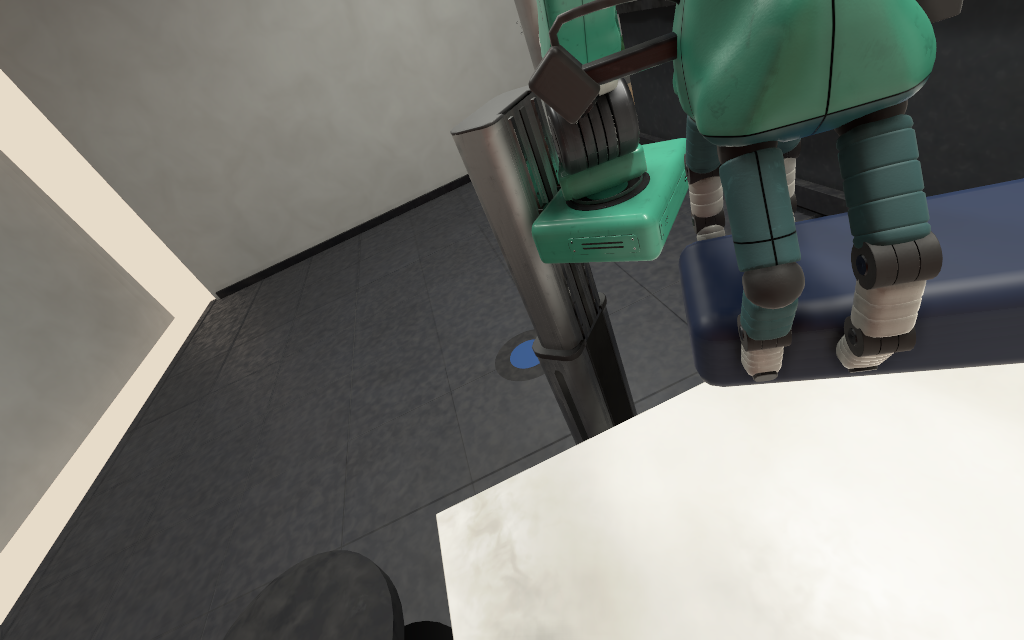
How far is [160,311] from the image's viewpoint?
4.407 m

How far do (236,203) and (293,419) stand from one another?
275.4 cm

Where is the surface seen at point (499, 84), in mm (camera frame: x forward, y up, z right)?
(4210, 2269, -120)

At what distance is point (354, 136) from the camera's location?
13.463 ft

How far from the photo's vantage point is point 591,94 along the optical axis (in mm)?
173

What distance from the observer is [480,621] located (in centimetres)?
53.4

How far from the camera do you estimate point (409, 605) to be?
139.9cm

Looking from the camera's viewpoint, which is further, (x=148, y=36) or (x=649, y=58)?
(x=148, y=36)

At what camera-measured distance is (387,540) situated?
5.285 feet

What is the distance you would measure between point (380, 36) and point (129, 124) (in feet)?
7.221

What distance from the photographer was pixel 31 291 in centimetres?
324.7

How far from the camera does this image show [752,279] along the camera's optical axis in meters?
0.153

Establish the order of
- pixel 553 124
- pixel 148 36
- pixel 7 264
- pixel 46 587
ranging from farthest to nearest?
1. pixel 148 36
2. pixel 7 264
3. pixel 46 587
4. pixel 553 124

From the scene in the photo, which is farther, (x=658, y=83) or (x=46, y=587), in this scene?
(x=658, y=83)

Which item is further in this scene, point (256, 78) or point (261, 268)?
point (261, 268)

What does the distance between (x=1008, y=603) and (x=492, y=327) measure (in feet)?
6.922

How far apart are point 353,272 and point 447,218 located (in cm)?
95.8

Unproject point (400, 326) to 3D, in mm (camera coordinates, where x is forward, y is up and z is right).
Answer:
(2781, -41, -710)

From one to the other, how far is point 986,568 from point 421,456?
1715mm

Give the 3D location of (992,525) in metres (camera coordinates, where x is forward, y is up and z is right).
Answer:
(0.436, -0.205, 0.479)

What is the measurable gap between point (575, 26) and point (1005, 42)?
1.632m

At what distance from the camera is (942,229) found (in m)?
0.196

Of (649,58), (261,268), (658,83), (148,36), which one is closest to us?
(649,58)
